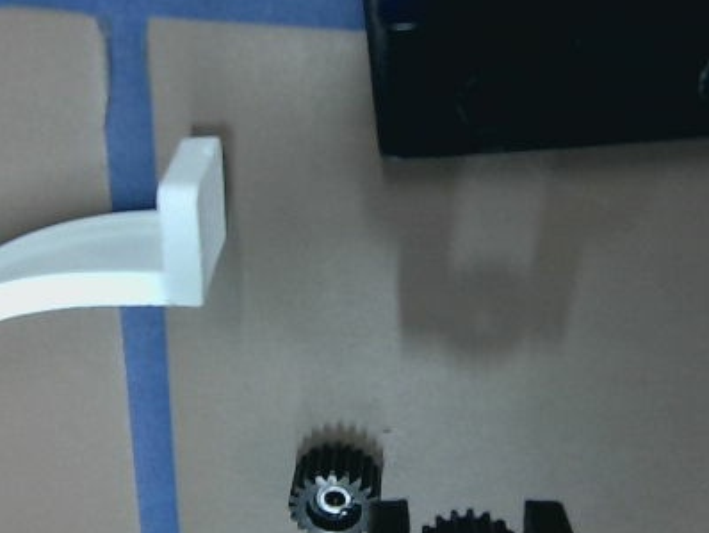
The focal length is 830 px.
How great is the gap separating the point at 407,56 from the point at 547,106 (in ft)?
0.091

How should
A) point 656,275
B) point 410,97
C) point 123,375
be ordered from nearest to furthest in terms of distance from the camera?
point 410,97 < point 656,275 < point 123,375

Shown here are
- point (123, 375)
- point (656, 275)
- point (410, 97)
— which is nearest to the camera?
point (410, 97)

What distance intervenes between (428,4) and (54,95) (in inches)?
3.06

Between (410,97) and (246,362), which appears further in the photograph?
(246,362)

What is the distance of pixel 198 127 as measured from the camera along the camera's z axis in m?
0.170

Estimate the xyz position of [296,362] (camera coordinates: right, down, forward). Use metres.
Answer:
(-0.013, 0.022, 0.193)

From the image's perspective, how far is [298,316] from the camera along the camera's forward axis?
0.615 feet

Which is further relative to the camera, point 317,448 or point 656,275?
point 317,448

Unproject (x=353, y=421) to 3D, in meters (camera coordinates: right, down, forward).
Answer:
(0.000, 0.037, 0.199)

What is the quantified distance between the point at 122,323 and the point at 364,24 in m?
0.087

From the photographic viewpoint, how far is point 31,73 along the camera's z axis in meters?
0.168

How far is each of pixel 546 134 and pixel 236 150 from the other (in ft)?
0.206

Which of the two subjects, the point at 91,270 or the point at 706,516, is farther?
the point at 706,516

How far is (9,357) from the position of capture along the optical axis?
0.198m

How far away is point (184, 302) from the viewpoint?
0.158 meters

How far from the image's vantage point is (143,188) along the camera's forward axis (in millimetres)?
176

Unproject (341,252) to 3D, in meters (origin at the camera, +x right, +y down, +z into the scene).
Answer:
(-0.003, -0.003, 0.180)

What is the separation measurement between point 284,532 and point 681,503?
0.331 feet

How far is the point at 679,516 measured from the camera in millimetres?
205

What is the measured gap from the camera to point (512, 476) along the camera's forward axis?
7.99 inches

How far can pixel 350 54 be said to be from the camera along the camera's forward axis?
16.1 centimetres

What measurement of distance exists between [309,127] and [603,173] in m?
0.061
